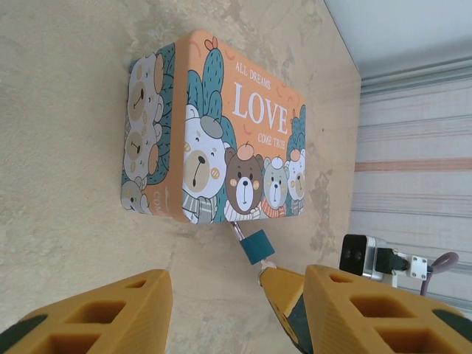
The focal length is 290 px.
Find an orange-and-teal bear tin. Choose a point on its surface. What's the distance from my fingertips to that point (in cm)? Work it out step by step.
Where the fingertips would meet: pixel (235, 280), depth ~ 9.4 cm
Orange-and-teal bear tin: pixel (215, 151), depth ~ 19.7 cm
Ahead = object depth - fingertip depth = 19.7 - 9.4 = 10.3 cm
Right of the fingertips ~ -1.3 cm
Down from the fingertips ~ -5.0 cm
Total distance = sqrt(ahead**2 + right**2 + down**2) = sqrt(10.3**2 + (-1.3)**2 + (-5.0)**2) = 11.5 cm
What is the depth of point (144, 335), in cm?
6.9
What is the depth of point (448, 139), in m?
0.67
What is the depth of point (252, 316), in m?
0.36
